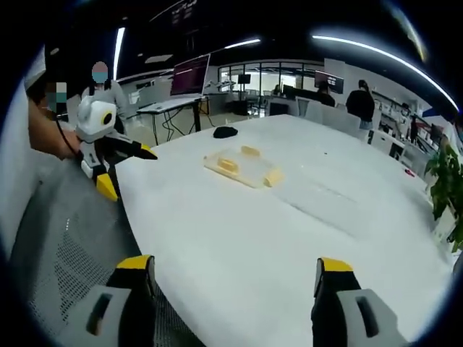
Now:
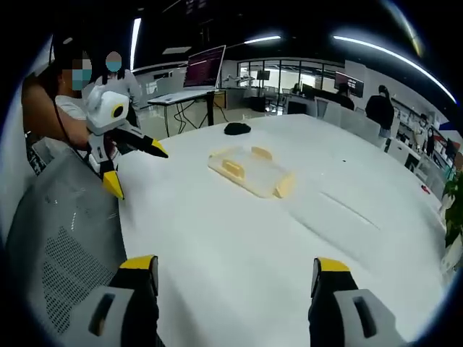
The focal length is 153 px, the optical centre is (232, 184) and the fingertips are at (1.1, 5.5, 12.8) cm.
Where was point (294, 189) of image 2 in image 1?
[283, 179]
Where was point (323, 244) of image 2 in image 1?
[313, 221]
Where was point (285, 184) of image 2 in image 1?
[274, 175]
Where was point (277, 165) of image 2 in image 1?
[265, 160]
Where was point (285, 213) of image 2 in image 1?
[276, 199]
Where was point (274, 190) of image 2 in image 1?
[265, 180]
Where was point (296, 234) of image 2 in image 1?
[289, 215]
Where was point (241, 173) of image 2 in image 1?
[236, 169]
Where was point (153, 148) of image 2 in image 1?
[142, 152]
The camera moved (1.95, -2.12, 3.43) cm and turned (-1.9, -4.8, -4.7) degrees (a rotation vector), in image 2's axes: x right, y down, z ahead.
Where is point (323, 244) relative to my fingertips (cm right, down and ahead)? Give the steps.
Same point in image 1: (313, 221)
Lens distortion: too large to triangulate
Depth by eye ≈ 18.7 cm
Right of the camera ≈ 13.6 cm
Down from the camera ≈ 9.0 cm
Offset = (right, down, depth) − fingertips = (13.6, 9.0, 18.7) − (1.1, 5.5, 12.8) = (12.5, 3.5, 5.9) cm
Is that point where the fingertips would close? no
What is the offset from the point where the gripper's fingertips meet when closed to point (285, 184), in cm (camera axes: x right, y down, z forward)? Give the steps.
Same point in image 1: (274, 175)
Lens distortion: small
Corrected for the turn = (274, 175) rotated by (1.9, 4.8, 4.7) degrees = (289, 174)
Parallax in y = 174 − 184 = -10 px
Pixels from centre = 174 − 184 = -10 px
Depth = (focal length × move down − pixels from centre × move ahead) ÷ parallax = (153 × (-2.12) − (-10) × 3.43) ÷ (-10) = (-324.36 − (-34.3)) ÷ (-10) = -290.06 ÷ (-10) = 29.0 cm
Right of the camera ≈ 10.5 cm
Down from the camera ≈ -0.1 cm
Offset = (right, down, depth) − fingertips = (10.5, -0.1, 29.0) − (1.1, 5.5, 12.8) = (9.4, -5.6, 16.2) cm
Is that point where the fingertips would close? no
